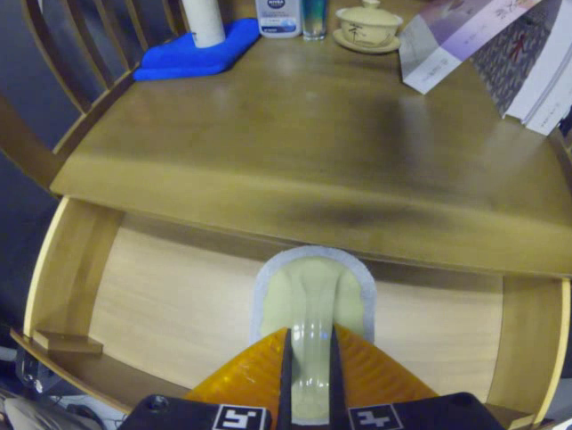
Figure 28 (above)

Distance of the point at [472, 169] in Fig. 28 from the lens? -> 198mm from the camera.
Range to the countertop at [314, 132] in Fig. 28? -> Depth: 229mm.
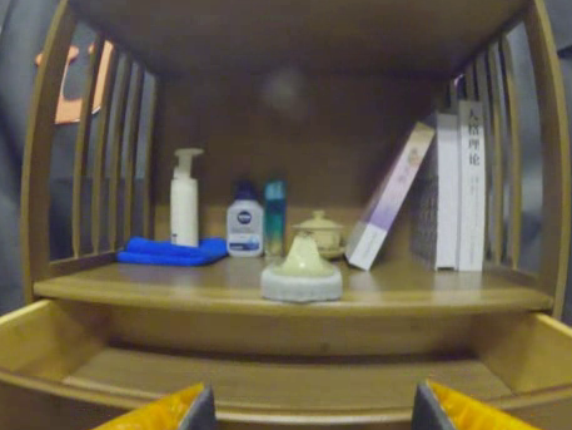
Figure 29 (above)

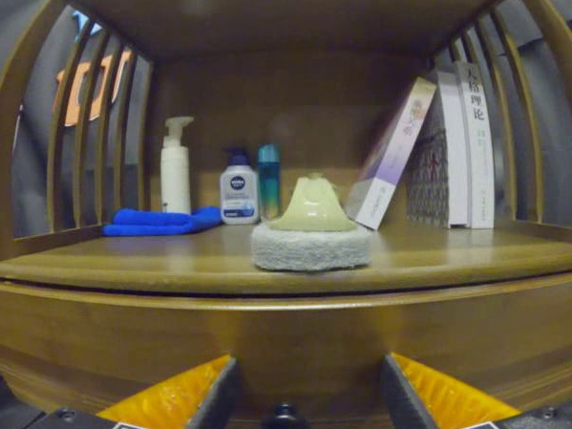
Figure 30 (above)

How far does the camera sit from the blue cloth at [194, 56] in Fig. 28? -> Roughly 280mm from the viewpoint.
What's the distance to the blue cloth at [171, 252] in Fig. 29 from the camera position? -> It's 557mm away.
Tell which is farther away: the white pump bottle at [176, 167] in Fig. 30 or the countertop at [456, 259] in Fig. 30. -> The white pump bottle, it's more distant.
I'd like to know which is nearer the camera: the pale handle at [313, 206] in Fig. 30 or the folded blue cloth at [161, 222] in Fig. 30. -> That's the pale handle.
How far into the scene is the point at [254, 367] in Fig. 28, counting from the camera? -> It's 101mm away.
